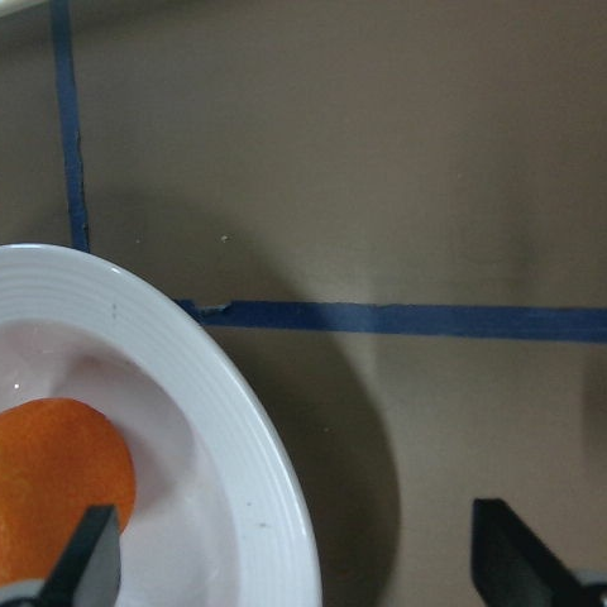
<question>Measure how far the plate at 22,323 is from the gripper's fingertips.</question>
<answer>About 0.134 m</answer>
<question>Left of the end effector or right of it, where's the orange at 8,492?</question>
<answer>Left</answer>
<question>What forward advance puts the fingertips level with the orange at 8,492?</question>
<answer>About 0.034 m</answer>
